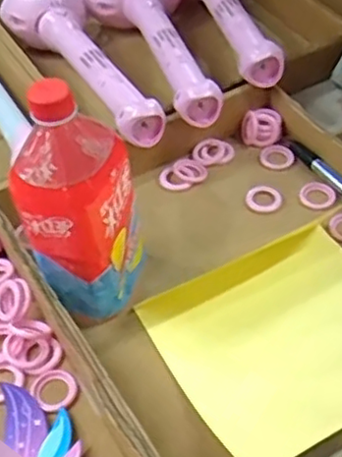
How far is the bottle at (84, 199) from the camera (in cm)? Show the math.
Edges: (52, 77), (90, 322)
Physical span: about 20.1 cm
Span in pixels = sqrt((90 - 52)^2 + (322 - 77)^2) = 248 px
Focal length: about 650 px
Depth = focal length * physical span / span in pixels = 650 * 20.1 / 248 = 52.7 cm
